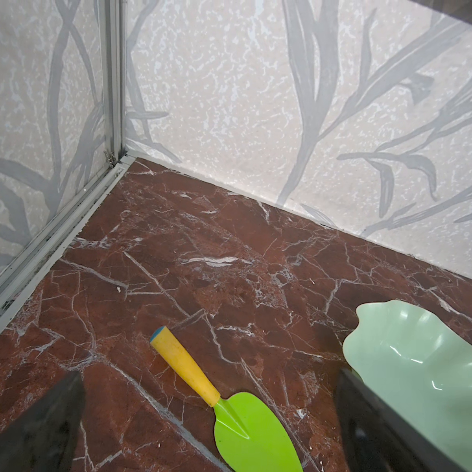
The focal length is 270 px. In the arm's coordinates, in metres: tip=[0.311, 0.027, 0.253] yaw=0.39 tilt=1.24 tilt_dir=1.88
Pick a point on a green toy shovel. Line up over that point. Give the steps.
Green toy shovel: at (253, 437)
Going straight down, the gripper lands at: (147, 465)
Error right in the image ≈ 0.115 m
Error up in the image ≈ 0.024 m
Image right, in the arm's axes = (cos(yaw), sin(yaw)) = (cos(0.39), sin(0.39)) = (0.925, 0.380)
Image up, in the arm's axes = (-sin(yaw), cos(yaw)) = (-0.380, 0.925)
Move = error right * image right + error up * image up = 0.115 * (0.925, 0.380) + 0.024 * (-0.380, 0.925) = (0.097, 0.066) m
New position = tip + move = (0.311, 0.027) + (0.097, 0.066) = (0.408, 0.093) m
Distance to move = sqrt(0.097^2 + 0.066^2) = 0.117 m
Lined up to begin with (within 0.02 m)? 0.117 >= 0.02, so no
